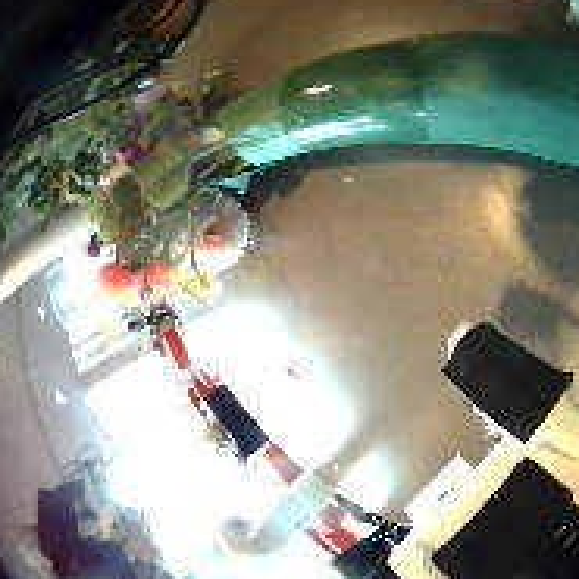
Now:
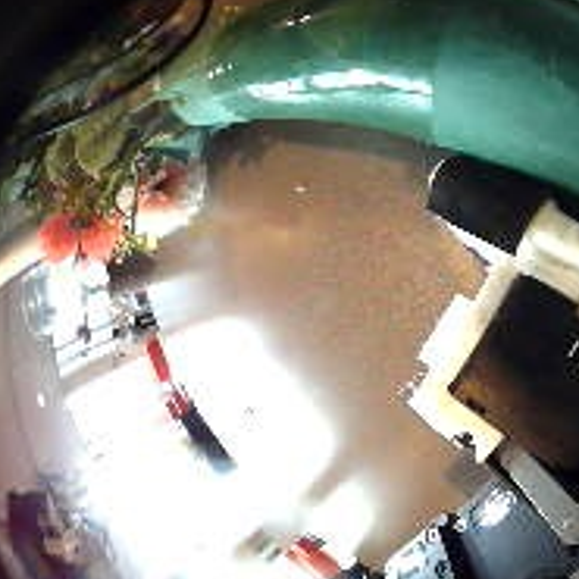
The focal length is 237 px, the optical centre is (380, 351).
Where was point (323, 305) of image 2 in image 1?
[363, 287]
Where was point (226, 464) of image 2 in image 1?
[250, 445]
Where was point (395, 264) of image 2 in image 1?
[418, 257]
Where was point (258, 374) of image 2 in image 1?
[299, 347]
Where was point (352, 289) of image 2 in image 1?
[386, 275]
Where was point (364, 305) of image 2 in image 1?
[395, 286]
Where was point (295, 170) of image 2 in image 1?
[337, 184]
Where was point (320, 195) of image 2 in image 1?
[360, 206]
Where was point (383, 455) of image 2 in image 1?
[408, 404]
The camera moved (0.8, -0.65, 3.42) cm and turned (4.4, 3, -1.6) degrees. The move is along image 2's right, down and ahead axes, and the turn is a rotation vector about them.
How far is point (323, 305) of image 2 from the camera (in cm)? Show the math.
In image 1: (363, 287)
Lens distortion: small
Without the rotation = (363, 287) rotated by (-4.4, -3, 1.6) degrees = (352, 305)
Disparity in x = 352 - 323 = 29 px
Pixels from centre = 352 - 380 = -28 px
Depth = (focal length · move right - pixels from centre · move ahead) / disparity = (237 · 0.8 - (-28) · 3.42) / 29 = (189.6 - (-95.76)) / 29 = 285.36 / 29 = 9.8 cm
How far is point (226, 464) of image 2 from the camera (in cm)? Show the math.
In image 1: (250, 445)
Lens distortion: too large to triangulate
Estimated depth ≈ 86.9 cm
